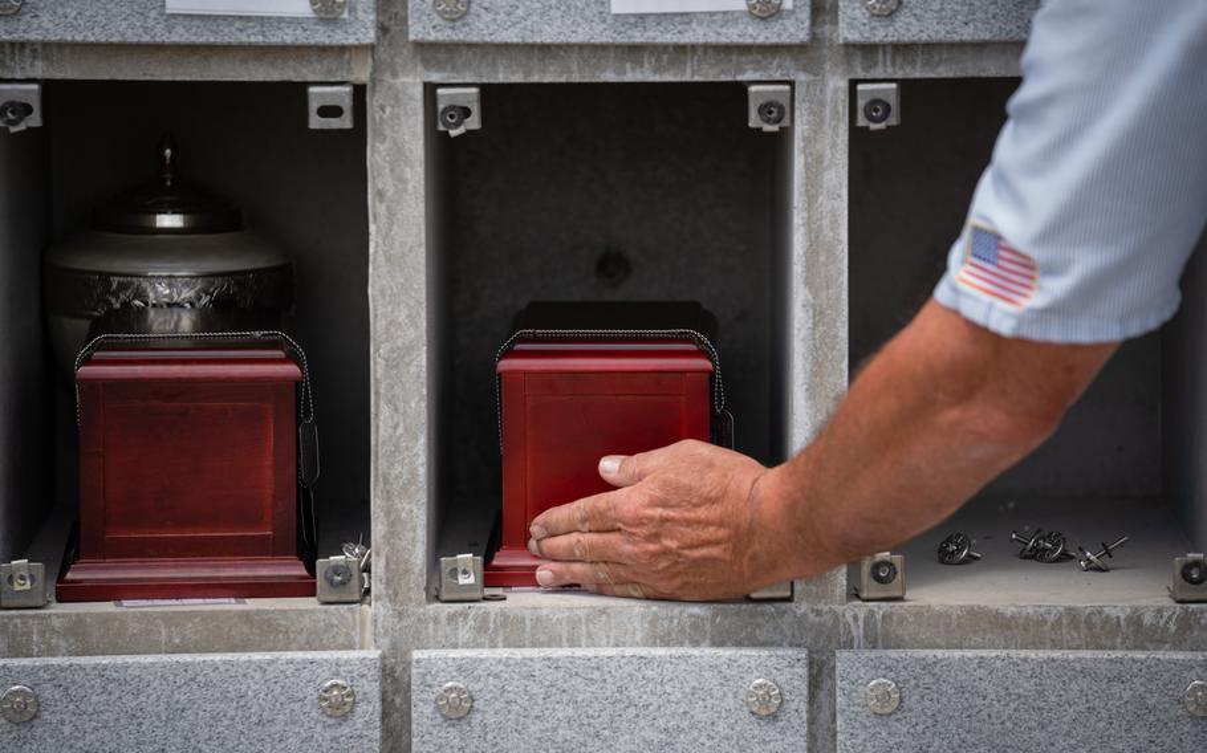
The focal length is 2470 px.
Input: For this photo, is the point at (747, 633) or the point at (309, 192) closer to the camera? Answer in a sentence.
Output: Between the point at (747, 633) and the point at (309, 192), the one closer to the camera is the point at (747, 633).
Input: Any idea how far the point at (309, 192) is from the point at (37, 5) (m)? Answer in a sentence.
Output: A straight line from the point at (309, 192) to the point at (37, 5) would be 0.46m long.
Input: Depth to the urn lid at (167, 206), please. I need it in m. Answer in a sentence.
Output: The estimated depth of the urn lid at (167, 206) from the camera is 2.02m.
Input: If you measured from the camera, would the point at (37, 5) or the point at (464, 227) be closer? Answer in a sentence.
Output: Depth-wise, of the point at (37, 5) and the point at (464, 227), the nearer is the point at (37, 5).
Input: how far away is the red wooden urn at (588, 411) from the camera in this shot
I need it in m. Answer in a sentence.
Output: The camera is separated from the red wooden urn at (588, 411) by 1.90m.
